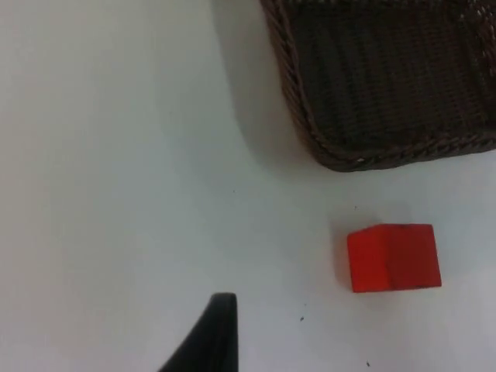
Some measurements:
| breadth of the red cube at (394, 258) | 67 mm. |
